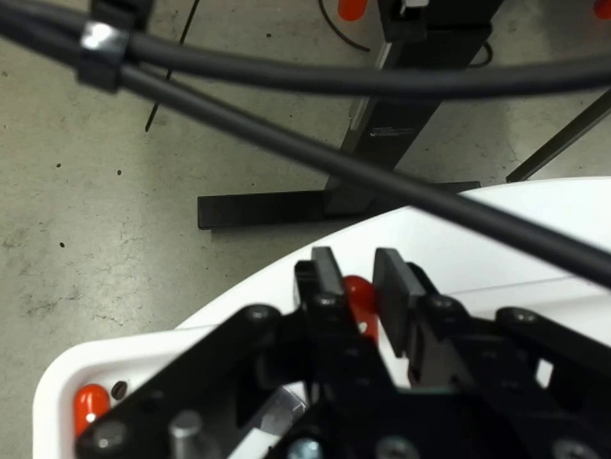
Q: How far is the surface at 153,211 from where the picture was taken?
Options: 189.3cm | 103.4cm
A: 103.4cm
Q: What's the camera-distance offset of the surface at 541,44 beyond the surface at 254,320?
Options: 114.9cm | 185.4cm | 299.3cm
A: 114.9cm
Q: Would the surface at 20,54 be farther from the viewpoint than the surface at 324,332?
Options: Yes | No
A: Yes
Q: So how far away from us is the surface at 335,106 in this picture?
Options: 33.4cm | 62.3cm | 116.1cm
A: 116.1cm
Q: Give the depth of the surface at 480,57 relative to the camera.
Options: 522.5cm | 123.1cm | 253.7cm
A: 123.1cm
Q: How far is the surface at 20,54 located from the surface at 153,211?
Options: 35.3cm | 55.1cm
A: 55.1cm
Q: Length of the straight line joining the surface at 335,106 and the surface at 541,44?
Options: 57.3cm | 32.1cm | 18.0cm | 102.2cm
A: 57.3cm
